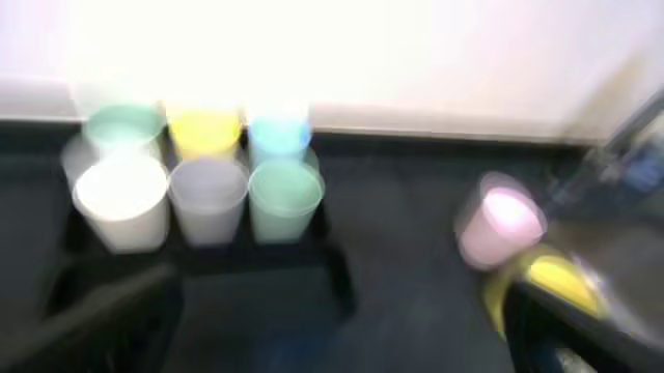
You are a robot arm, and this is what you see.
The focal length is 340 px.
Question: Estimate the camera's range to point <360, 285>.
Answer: 37.6 cm

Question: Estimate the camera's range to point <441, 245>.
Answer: 44.4 cm

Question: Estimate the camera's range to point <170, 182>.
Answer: 29.8 cm

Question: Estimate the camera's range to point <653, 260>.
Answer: 53.9 cm

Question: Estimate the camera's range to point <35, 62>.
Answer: 34.5 cm

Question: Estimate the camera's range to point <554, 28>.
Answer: 45.4 cm

